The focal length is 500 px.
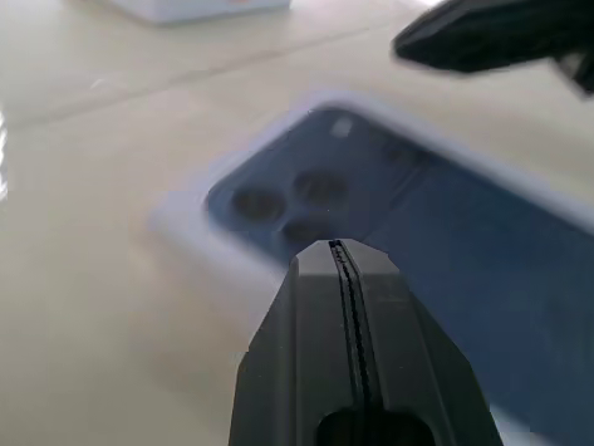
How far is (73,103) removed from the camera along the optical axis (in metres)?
0.23

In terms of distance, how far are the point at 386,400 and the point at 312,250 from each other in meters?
0.03

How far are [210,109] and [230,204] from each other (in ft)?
0.30

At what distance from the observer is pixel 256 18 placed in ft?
1.31

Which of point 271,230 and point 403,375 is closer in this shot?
point 403,375

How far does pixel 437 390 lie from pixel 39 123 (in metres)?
0.20

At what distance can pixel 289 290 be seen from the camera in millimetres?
76

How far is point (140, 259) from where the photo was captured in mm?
158

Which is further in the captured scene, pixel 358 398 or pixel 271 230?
pixel 271 230

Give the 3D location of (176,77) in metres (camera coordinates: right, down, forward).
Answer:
(-0.068, -0.082, 0.276)

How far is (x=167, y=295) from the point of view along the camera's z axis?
150mm

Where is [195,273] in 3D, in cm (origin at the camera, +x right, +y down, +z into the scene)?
(-3.2, 1.6, 15.6)

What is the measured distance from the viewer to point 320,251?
8.7 cm

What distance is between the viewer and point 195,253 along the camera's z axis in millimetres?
160

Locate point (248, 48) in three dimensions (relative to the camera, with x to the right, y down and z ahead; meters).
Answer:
(-0.034, -0.122, 0.341)

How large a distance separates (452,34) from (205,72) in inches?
6.25

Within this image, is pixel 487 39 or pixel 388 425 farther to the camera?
pixel 487 39

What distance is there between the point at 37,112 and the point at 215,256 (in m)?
0.12

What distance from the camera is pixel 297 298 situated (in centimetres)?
7.2

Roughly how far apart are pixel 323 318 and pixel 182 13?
12.87 inches

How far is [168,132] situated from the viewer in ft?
0.72
